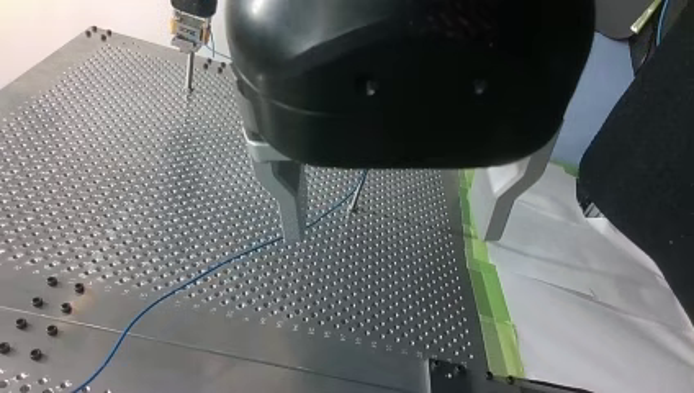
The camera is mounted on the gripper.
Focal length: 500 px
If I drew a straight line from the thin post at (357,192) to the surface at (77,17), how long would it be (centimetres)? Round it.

Best guess: 107 cm.

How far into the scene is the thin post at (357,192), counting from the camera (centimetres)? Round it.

I'd estimate 80 cm.

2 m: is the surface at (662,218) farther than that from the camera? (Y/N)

N

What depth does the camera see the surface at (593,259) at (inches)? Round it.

Roughly 36 in.

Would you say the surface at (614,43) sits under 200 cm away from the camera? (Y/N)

Y

